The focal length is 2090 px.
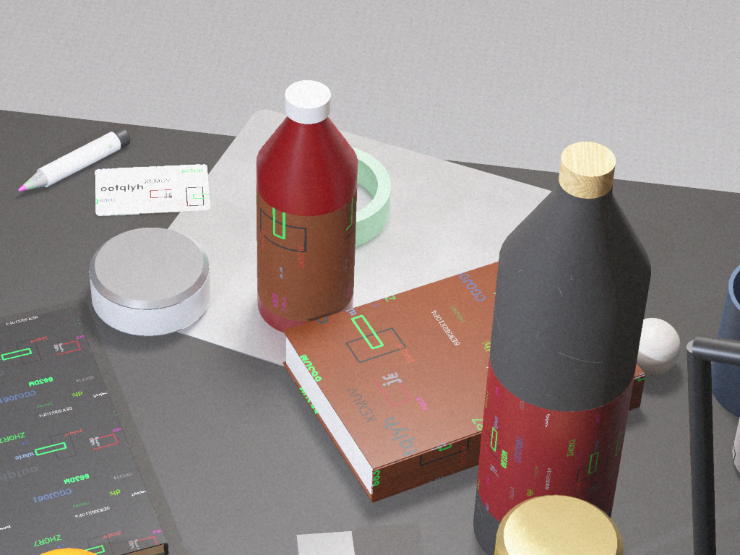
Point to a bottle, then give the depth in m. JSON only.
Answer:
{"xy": [562, 347], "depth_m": 1.189}

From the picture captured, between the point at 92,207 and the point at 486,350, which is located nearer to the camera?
the point at 486,350

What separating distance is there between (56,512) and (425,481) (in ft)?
0.795

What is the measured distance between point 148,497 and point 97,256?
21.1 centimetres

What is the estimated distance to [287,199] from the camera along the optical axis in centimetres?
139.8

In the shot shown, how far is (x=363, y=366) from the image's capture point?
141.8 cm

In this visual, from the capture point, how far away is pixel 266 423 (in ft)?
4.663

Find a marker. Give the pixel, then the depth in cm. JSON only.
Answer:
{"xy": [78, 159], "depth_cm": 159.9}

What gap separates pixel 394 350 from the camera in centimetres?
142.9

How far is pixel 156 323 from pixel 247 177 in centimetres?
18.9

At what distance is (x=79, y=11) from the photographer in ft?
9.941

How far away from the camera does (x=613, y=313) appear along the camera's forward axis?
1176mm

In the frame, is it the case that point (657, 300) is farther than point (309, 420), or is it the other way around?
point (657, 300)

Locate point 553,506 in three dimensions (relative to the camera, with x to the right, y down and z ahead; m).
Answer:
(0.108, 0.135, 1.230)

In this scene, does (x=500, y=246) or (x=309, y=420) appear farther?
(x=500, y=246)

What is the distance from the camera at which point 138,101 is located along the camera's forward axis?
288.0cm

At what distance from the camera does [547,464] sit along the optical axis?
1.257 m

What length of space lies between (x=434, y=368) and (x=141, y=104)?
5.022 feet

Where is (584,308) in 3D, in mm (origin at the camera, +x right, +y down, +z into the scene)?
(120, 18, 1171)
